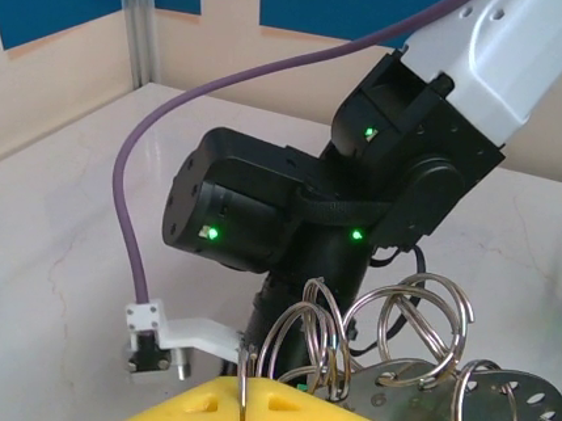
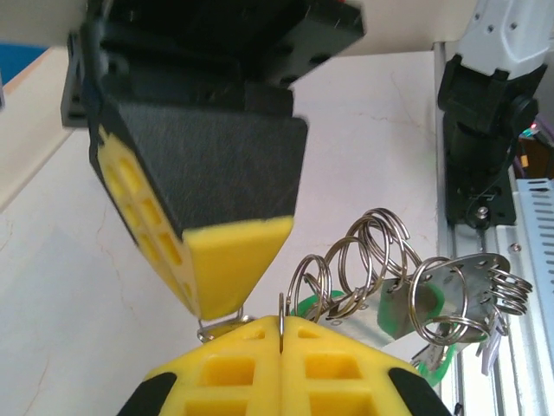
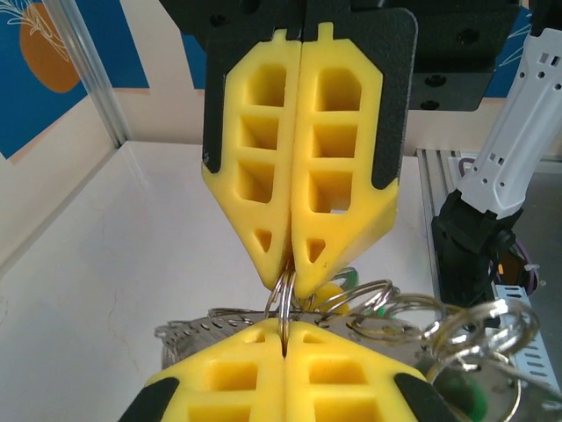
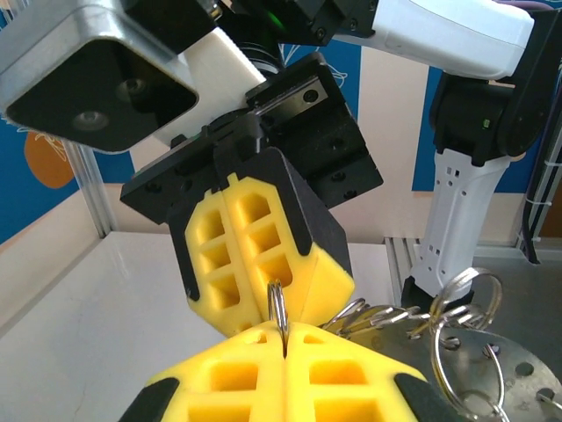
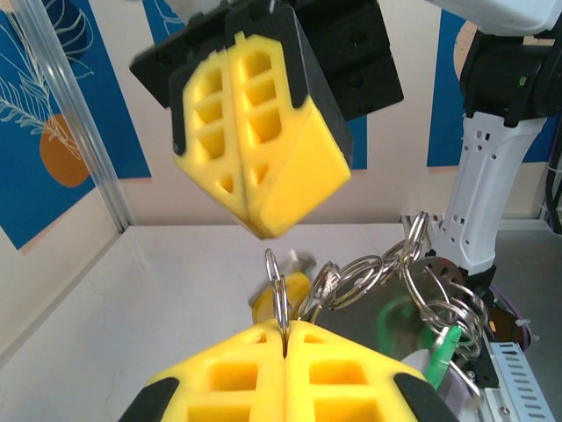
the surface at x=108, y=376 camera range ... 0.546 metres
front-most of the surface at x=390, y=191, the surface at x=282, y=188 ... the surface at x=282, y=188
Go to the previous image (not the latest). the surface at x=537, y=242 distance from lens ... 0.733 metres
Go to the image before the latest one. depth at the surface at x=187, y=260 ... 0.124 metres
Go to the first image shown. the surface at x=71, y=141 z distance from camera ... 0.741 metres
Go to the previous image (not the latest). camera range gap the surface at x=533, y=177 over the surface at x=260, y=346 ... 0.601 metres
